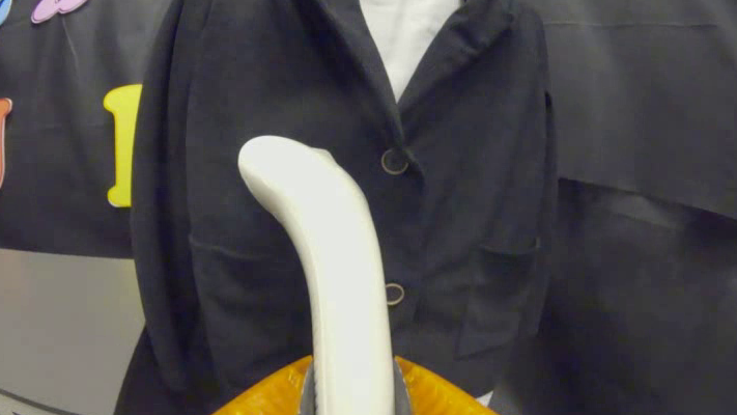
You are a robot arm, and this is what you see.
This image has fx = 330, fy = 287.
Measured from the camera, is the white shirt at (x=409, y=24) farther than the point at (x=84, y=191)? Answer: no
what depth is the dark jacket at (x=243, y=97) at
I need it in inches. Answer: 8.7 inches
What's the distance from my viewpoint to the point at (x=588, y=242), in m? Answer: 0.521 meters
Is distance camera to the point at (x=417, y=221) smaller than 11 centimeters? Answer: no
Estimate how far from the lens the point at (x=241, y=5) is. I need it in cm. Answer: 20.8 centimeters
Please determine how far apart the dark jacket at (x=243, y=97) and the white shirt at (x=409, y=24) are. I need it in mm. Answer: 162 millimeters
